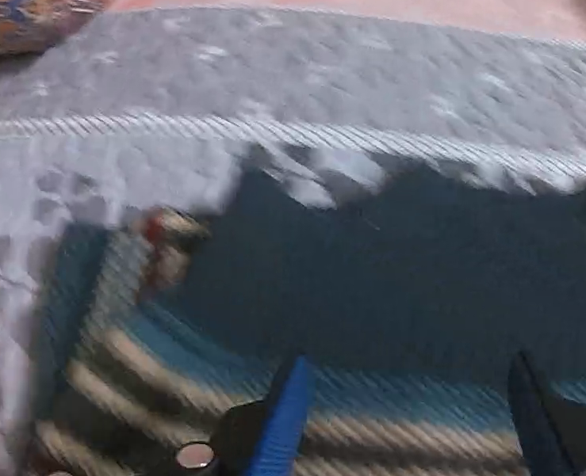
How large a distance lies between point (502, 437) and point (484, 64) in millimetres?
286

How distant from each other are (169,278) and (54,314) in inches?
2.52

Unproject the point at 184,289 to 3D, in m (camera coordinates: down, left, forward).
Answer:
(0.020, 0.044, 0.190)

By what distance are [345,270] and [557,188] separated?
0.155m

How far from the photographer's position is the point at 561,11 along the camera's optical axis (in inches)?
15.75

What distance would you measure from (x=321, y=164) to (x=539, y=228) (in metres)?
0.128

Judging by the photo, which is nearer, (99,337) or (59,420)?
(59,420)

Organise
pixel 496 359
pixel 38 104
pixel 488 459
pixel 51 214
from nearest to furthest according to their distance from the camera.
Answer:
pixel 488 459 < pixel 496 359 < pixel 51 214 < pixel 38 104

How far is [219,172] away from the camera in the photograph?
27.5cm

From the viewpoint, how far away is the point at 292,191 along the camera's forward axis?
26.7 cm

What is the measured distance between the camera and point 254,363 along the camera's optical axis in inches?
7.26

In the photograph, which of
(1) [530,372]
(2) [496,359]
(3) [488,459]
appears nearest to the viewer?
(1) [530,372]

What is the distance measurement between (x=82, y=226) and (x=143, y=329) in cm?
7.6

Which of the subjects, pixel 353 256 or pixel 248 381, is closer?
pixel 248 381

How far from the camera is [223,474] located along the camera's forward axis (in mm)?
79

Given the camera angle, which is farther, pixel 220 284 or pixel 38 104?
pixel 38 104

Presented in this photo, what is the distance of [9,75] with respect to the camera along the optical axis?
0.341 m

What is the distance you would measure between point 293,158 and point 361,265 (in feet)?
0.314

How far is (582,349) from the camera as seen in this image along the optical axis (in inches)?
7.15

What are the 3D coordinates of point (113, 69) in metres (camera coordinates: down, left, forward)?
(-0.123, 0.140, 0.335)

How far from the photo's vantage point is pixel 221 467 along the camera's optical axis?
0.081m

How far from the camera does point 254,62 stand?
1.096ft

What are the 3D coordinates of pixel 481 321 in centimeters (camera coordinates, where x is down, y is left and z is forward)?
(3.6, -7.8, 19.2)
